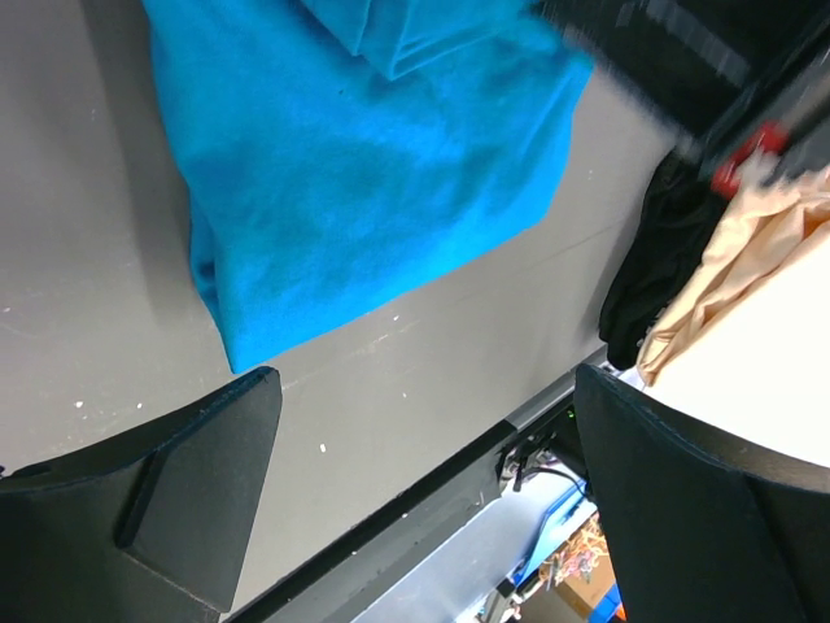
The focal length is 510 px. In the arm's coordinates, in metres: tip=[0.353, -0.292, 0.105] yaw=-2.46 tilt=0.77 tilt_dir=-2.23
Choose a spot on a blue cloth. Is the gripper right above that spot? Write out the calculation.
Blue cloth: pixel (346, 184)
Where the gripper would land: (327, 299)
Offset right in the picture ≈ 0.020 m
Offset up in the picture ≈ 0.033 m
Picture right, in the arm's axes = (cos(yaw), sin(yaw)) = (cos(-2.46), sin(-2.46)) = (-0.777, -0.630)
Picture up, in the arm's axes = (-sin(yaw), cos(yaw)) = (0.630, -0.777)
Move = offset right × picture right + offset up × picture up = 0.020 × (-0.777, -0.630) + 0.033 × (0.630, -0.777) = (0.005, -0.038) m
Target = tip + move = (0.353, -0.292) + (0.005, -0.038) = (0.358, -0.330) m
Length of the move = √(0.005² + (-0.038)²) = 0.038 m
Lined up (within 0.02 m)? 0.038 ≥ 0.02, so no
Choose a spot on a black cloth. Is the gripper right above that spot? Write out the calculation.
Black cloth: pixel (681, 214)
Where the gripper would land: (327, 299)
Offset right in the picture ≈ 0.329 m
Offset up in the picture ≈ -0.098 m (as if seen from straight overhead; perspective puts the point's pixel above the landing spot)
Picture right, in the arm's axes = (cos(yaw), sin(yaw)) = (cos(-2.46), sin(-2.46)) = (-0.777, -0.630)
Picture up, in the arm's axes = (-sin(yaw), cos(yaw)) = (0.630, -0.777)
Move = offset right × picture right + offset up × picture up = 0.329 × (-0.777, -0.630) + (-0.098) × (0.630, -0.777) = (-0.317, -0.131) m
Target = tip + move = (0.353, -0.292) + (-0.317, -0.131) = (0.036, -0.423) m
Length of the move = √((-0.317)² + (-0.131)²) = 0.343 m
Lined up (within 0.02 m)? 0.343 ≥ 0.02, so no
